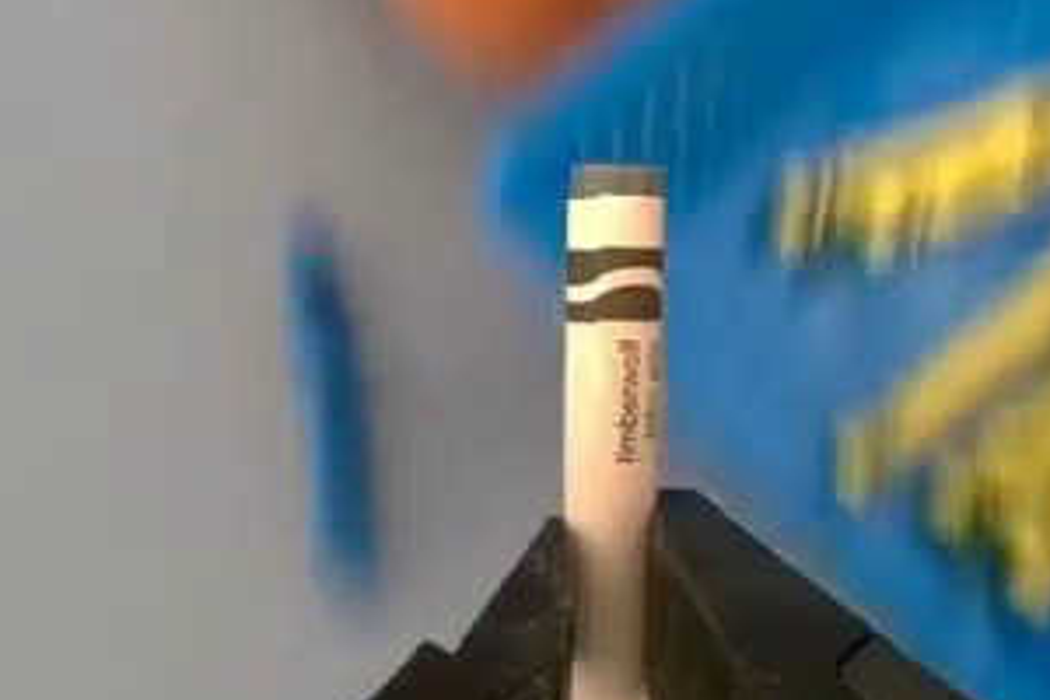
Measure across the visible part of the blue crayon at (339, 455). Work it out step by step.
True size ≈ 7.0 cm
Edge pixels: (310, 220), (356, 592)
Size in the image = sqrt((356 - 310)^2 + (592 - 220)^2) = 375 px
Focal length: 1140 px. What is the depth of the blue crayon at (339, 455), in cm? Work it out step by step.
Distance = focal length * true size / size in the image = 1140 * 7.0 / 375 = 21.3 cm
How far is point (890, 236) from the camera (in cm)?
20.3
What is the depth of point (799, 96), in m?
0.213
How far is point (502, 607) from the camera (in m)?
0.080
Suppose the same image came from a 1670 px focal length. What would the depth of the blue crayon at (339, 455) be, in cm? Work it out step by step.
Distance = focal length * true size / size in the image = 1670 * 7.0 / 375 = 31.2 cm
